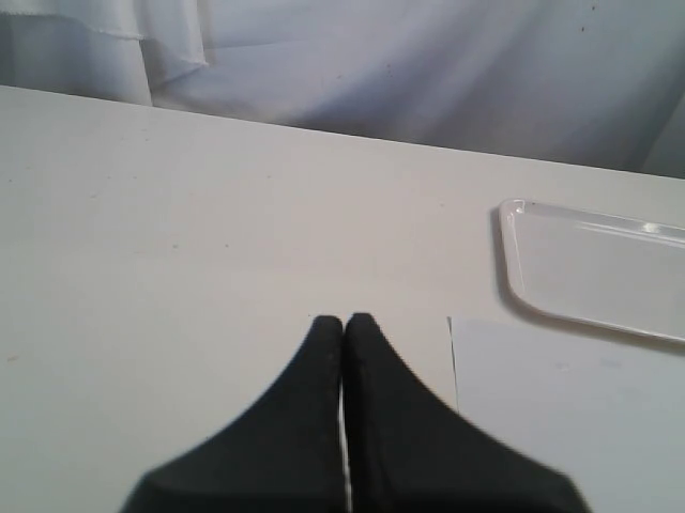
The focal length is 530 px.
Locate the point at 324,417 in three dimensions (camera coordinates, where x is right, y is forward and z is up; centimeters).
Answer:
(-0.2, 7.4, -2.6)

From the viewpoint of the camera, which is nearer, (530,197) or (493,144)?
(530,197)

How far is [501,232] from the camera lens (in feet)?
1.815

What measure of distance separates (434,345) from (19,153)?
1.621ft

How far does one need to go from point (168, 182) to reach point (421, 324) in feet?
1.032

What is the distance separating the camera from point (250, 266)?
45.5 centimetres

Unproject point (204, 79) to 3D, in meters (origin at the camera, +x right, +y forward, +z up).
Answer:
(-0.237, 0.923, 0.268)

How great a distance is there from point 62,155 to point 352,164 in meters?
0.331

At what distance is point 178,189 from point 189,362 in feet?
0.805

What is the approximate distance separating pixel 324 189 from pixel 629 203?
381 mm

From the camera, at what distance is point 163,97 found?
954mm

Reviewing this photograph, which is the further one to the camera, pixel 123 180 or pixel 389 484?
pixel 123 180

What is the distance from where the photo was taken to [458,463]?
0.200 ft

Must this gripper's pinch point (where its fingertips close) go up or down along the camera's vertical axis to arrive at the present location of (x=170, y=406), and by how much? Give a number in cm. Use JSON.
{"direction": "down", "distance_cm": 7.6}

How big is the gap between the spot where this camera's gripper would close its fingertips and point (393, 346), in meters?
0.280

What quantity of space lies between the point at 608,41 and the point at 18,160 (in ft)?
2.812

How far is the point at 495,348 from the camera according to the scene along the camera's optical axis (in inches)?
15.77

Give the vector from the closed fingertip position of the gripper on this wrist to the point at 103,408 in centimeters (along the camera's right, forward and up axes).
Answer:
(-14.5, 20.3, -7.5)

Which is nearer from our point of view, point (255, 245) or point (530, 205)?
point (255, 245)

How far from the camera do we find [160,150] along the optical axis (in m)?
0.629

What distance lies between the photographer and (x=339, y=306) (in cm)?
42.3

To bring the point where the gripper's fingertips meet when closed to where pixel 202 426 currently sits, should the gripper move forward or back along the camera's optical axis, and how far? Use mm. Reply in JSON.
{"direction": "forward", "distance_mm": 199}

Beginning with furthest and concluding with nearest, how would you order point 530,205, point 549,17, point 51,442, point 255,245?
point 549,17
point 530,205
point 255,245
point 51,442

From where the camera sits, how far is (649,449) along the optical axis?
1.108 feet

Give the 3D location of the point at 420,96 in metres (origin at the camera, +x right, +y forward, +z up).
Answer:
(0.138, 0.917, 0.237)

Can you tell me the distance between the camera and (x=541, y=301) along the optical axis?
1.514 ft

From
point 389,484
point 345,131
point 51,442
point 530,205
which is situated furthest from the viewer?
point 345,131
